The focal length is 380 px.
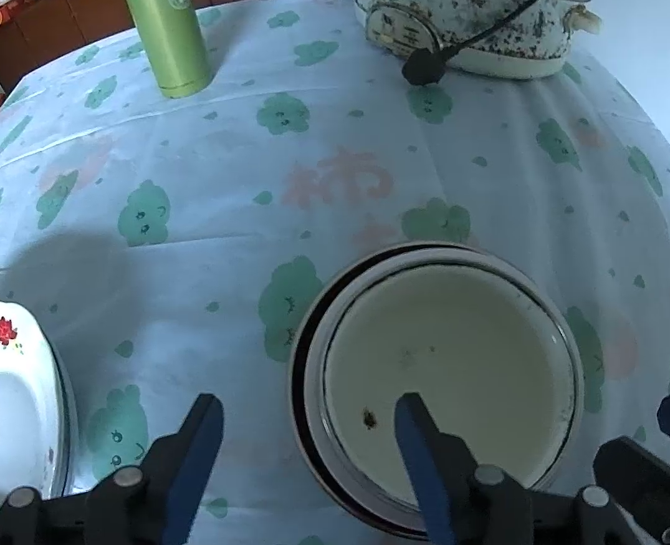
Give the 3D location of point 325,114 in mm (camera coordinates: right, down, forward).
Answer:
(-7, -140, 317)

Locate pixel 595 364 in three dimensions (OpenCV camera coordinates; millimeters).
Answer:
(172, 55, 201)

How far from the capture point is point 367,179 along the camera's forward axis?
0.903ft

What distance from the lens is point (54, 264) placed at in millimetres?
249

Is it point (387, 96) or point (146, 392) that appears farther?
point (387, 96)

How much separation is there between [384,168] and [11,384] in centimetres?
31.6

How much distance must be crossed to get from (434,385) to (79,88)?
55.5cm

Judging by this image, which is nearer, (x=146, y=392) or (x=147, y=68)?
(x=146, y=392)

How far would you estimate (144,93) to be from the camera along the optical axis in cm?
36.2

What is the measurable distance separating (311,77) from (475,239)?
9.25 inches

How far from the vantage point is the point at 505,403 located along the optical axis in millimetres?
164

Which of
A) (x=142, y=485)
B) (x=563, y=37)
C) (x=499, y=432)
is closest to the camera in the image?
(x=142, y=485)

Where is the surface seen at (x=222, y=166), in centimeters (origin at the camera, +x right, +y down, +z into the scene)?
(-8.9, -8.6, 28.8)

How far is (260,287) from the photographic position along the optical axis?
0.23m

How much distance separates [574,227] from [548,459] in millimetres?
200

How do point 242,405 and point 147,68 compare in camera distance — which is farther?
point 147,68

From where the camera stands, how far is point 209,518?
0.16 m

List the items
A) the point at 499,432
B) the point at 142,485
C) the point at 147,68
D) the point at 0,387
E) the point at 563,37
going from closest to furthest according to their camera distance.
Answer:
the point at 142,485 < the point at 499,432 < the point at 0,387 < the point at 563,37 < the point at 147,68

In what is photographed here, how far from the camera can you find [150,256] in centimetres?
24.8

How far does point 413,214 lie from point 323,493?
18.5 centimetres

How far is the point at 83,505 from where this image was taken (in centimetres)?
6.1

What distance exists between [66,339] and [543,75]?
523 millimetres

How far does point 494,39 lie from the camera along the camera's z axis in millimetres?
300
